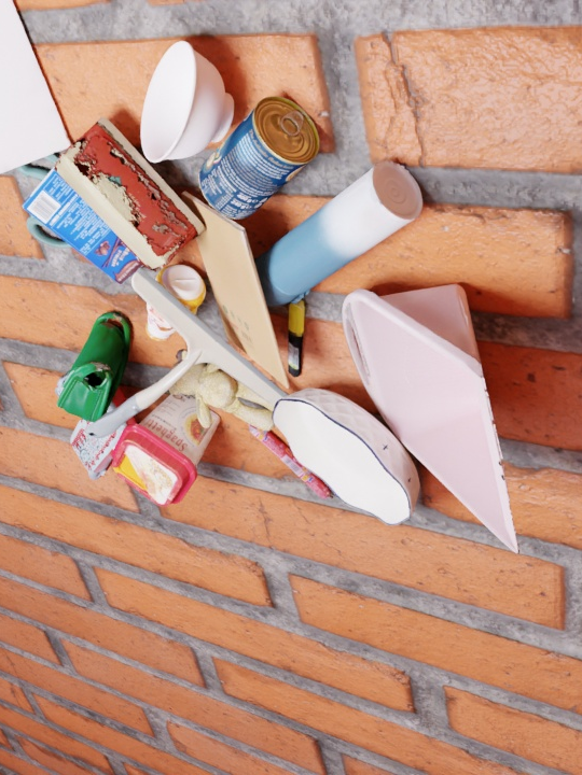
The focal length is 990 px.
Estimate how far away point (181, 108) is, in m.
0.95
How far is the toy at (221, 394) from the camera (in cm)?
126.7
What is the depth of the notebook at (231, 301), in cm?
111.5
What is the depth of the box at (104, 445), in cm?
146.1
